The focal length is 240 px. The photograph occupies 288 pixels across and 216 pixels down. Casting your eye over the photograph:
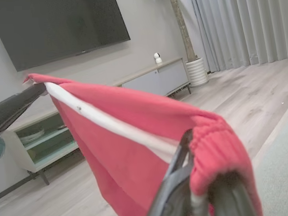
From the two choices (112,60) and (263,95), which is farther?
(112,60)

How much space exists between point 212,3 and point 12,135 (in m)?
3.15

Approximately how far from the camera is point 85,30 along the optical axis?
2.64 meters

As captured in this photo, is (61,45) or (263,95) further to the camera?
(61,45)

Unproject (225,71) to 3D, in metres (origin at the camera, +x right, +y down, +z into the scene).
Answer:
(1.330, -0.614, 3.823)

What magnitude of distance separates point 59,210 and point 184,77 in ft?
6.99

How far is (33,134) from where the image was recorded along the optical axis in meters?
2.10

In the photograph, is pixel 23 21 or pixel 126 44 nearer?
pixel 23 21

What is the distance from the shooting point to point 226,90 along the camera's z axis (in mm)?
2709

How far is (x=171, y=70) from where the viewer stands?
9.744 ft

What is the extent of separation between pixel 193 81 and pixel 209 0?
4.364ft

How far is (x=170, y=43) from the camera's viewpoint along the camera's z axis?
11.642 feet

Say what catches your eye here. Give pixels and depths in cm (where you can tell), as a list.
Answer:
- low cabinet (151, 78): 275.7 cm
- garment (121, 142)
- TV (49, 20): 242.1 cm

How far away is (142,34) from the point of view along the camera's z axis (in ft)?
10.56

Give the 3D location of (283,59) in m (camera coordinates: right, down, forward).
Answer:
(1.979, -0.716, 3.142)

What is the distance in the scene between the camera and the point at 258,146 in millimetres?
1320

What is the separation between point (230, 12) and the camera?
346.8cm

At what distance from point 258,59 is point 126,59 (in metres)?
1.95
